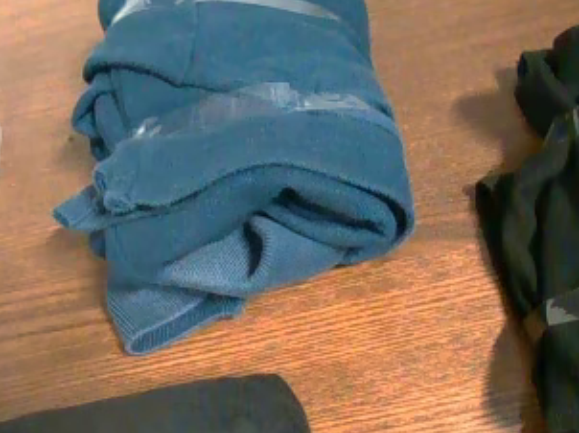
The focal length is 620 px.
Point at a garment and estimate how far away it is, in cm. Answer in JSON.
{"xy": [250, 194], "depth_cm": 22.3}
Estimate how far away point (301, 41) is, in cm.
27.3
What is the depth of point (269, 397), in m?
0.20
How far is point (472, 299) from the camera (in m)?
0.24
